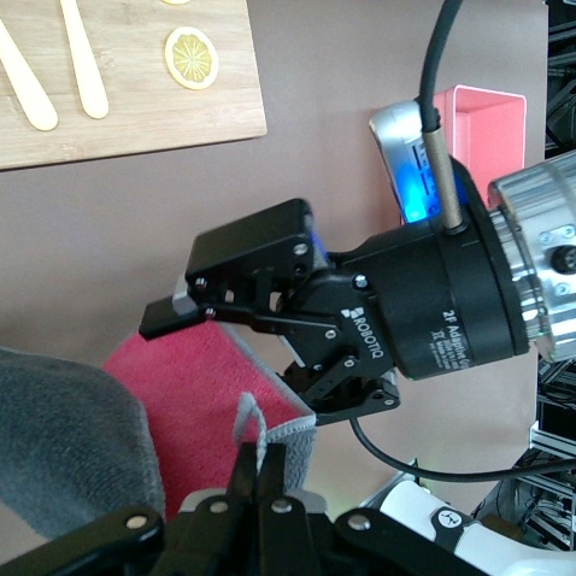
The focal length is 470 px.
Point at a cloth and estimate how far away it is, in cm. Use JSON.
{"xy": [43, 430], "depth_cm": 20.5}
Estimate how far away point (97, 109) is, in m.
0.397
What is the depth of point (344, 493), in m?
0.726
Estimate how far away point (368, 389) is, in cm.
26.0
